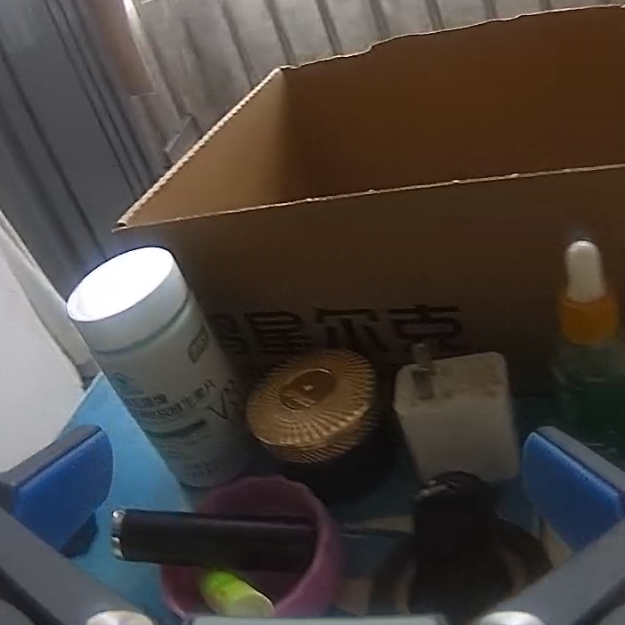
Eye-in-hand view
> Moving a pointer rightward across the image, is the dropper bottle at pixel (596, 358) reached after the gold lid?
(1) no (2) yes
(2)
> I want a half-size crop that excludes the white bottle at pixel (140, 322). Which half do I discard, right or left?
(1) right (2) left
(2)
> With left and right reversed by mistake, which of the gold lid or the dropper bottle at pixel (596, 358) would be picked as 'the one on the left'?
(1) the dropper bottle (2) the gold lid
(1)
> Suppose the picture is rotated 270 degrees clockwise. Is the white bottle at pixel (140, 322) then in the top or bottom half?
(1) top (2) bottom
(2)
